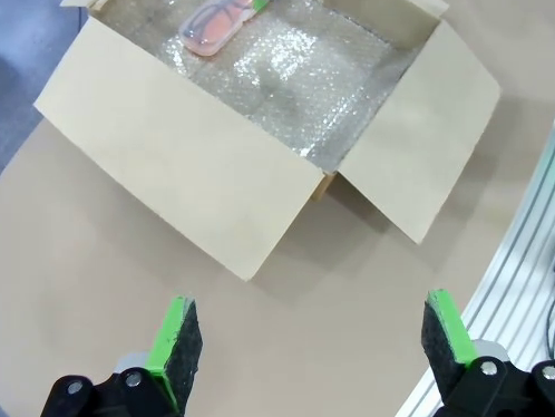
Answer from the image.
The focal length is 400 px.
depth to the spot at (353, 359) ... 44 cm
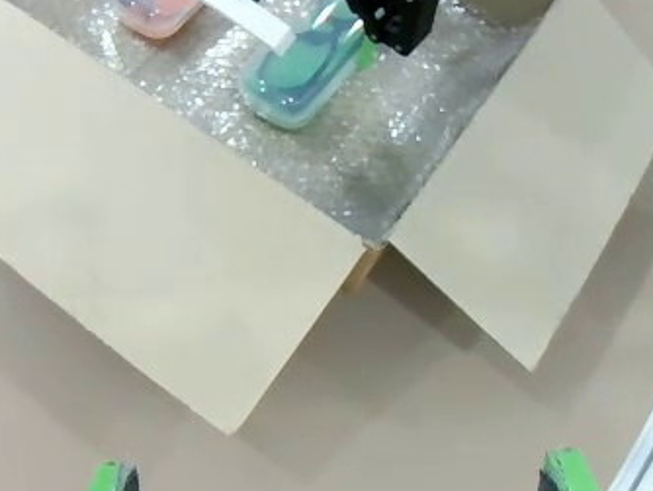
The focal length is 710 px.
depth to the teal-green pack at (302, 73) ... 49 cm
